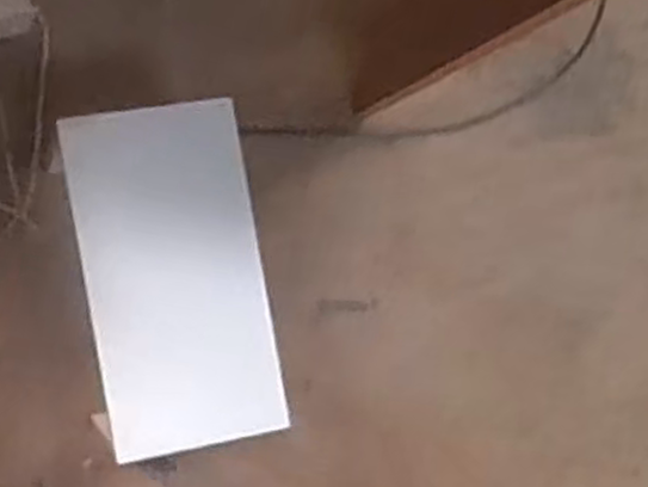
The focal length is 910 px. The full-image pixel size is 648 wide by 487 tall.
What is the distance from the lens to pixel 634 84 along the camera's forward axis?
1.342m

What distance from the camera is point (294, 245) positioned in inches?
48.87

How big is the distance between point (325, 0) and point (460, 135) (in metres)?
0.247

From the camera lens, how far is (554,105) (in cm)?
128.3

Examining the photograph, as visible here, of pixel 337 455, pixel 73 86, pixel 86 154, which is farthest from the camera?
pixel 337 455

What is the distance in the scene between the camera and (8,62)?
3.519 ft

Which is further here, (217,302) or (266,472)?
(266,472)

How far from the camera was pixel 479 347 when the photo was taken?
4.102 feet

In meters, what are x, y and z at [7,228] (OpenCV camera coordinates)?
(-0.387, -0.019, 1.072)

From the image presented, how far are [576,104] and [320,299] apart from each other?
1.427 feet

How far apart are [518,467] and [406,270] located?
0.992 ft

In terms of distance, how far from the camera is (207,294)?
914 millimetres

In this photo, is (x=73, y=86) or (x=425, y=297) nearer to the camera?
(x=73, y=86)

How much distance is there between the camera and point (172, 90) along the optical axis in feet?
3.849

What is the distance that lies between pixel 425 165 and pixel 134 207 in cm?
47.6

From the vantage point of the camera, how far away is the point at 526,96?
125.7 centimetres

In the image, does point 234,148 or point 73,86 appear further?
point 73,86

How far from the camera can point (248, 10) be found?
1175 millimetres

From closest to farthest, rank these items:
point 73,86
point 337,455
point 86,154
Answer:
1. point 86,154
2. point 73,86
3. point 337,455

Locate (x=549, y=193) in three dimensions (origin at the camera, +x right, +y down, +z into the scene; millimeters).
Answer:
(297, -65, 1294)

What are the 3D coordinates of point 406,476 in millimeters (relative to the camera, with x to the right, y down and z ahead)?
(106, 310, 1225)

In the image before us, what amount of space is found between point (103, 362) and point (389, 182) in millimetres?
509

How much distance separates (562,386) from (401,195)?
34.8 centimetres
